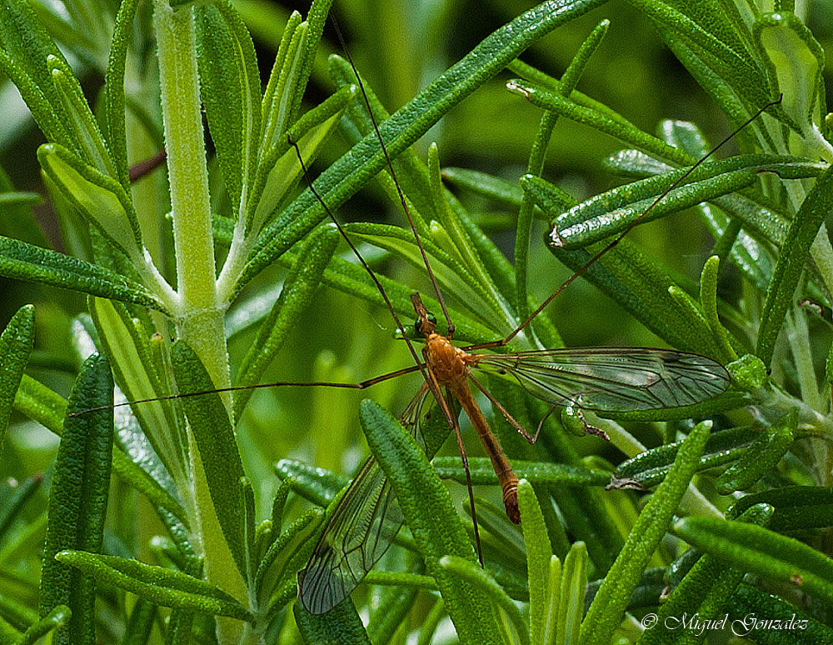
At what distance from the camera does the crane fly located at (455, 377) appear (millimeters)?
119
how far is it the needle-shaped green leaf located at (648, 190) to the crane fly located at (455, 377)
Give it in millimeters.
24
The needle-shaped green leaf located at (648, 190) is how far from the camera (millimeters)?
104
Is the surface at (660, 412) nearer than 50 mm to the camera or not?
No.
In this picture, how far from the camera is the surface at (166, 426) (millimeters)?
111
